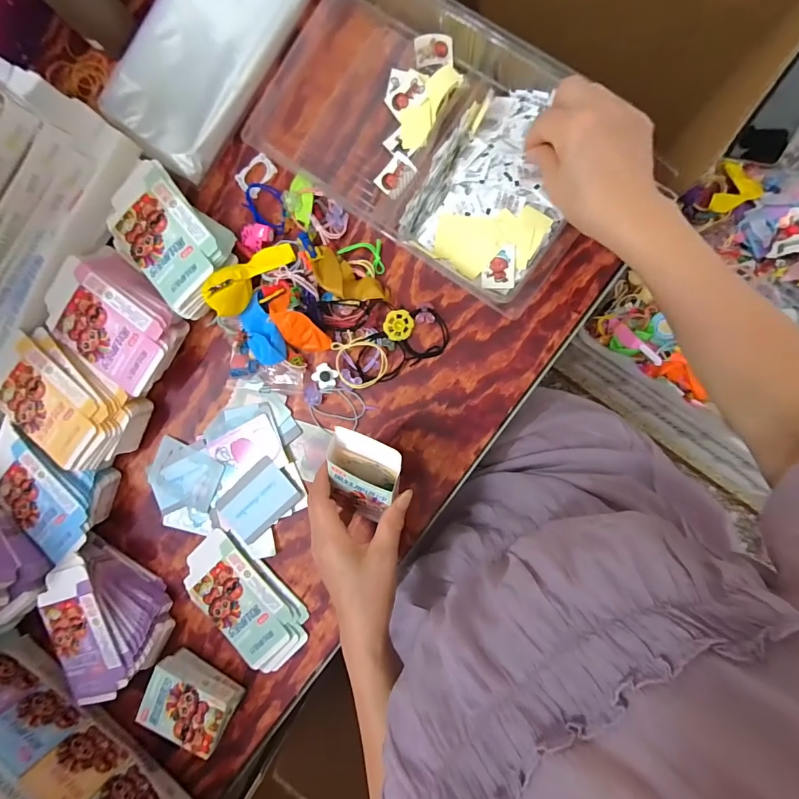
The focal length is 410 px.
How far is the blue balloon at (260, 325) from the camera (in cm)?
44.4
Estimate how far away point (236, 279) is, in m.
0.424
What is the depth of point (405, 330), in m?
0.424
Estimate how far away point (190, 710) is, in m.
0.440
